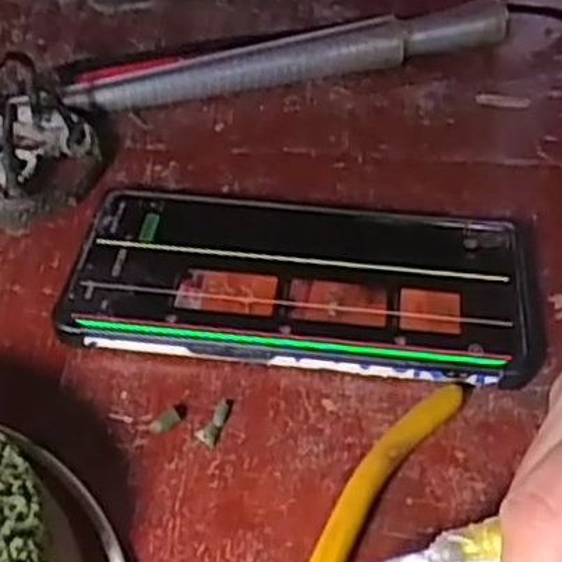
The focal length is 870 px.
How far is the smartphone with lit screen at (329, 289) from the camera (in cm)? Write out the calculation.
Endpoints: (72, 267), (541, 307)
True size ≈ 17.2 cm
Size in pixels = √((541 - 72)² + (307 - 267)²) = 471 px
Distance from the camera = focal length · true size / size in pixels = 870 · 17.2 / 471 = 31.8 cm
